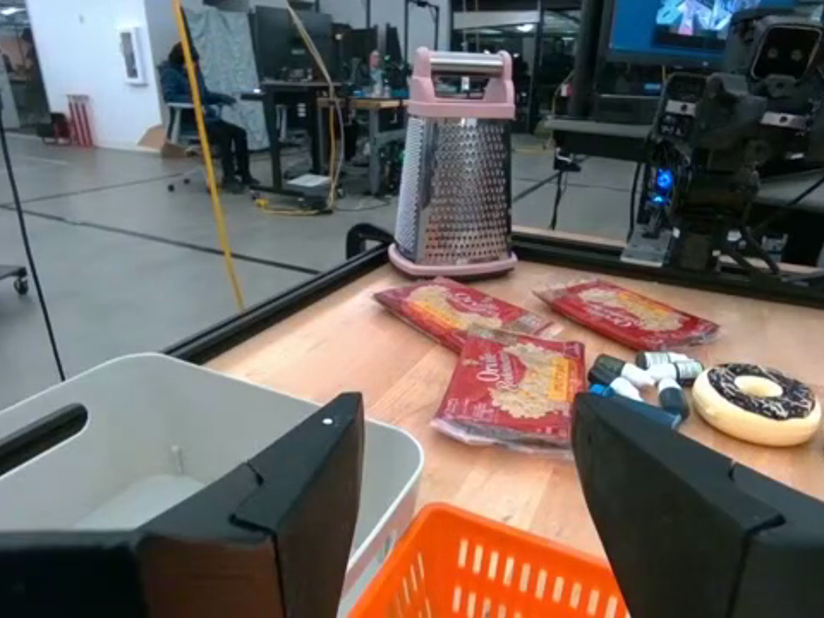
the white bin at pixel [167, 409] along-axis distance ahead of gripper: 0.18 m
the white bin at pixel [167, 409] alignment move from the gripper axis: left: 0.15 m; down: 0.10 m
